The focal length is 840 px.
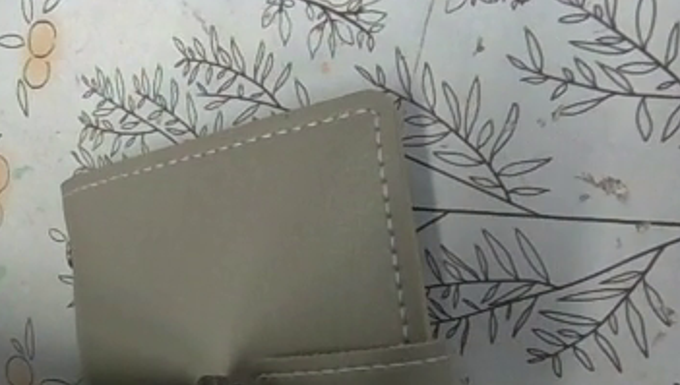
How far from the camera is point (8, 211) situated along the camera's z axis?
203 mm

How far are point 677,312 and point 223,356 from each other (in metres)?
0.076

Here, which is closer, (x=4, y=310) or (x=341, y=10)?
(x=341, y=10)

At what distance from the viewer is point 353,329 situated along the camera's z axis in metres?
0.143

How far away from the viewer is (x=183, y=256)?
0.523 feet

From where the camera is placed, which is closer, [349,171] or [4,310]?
[349,171]

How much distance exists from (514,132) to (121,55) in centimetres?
9.1

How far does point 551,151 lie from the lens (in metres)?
0.144

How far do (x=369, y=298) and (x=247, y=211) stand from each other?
1.12 inches

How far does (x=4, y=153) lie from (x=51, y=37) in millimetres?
31

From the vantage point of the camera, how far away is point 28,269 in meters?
0.199

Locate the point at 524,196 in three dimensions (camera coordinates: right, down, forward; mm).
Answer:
(30, 1, 145)

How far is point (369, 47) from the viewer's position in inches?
6.32

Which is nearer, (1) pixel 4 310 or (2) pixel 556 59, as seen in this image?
(2) pixel 556 59

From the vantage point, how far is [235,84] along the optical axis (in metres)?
0.174

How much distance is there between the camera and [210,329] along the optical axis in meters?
0.155

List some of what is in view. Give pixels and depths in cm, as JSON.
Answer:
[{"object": "holder", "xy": [241, 242], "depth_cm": 15.4}]

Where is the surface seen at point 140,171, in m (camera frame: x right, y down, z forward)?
(-0.040, -0.004, 0.166)
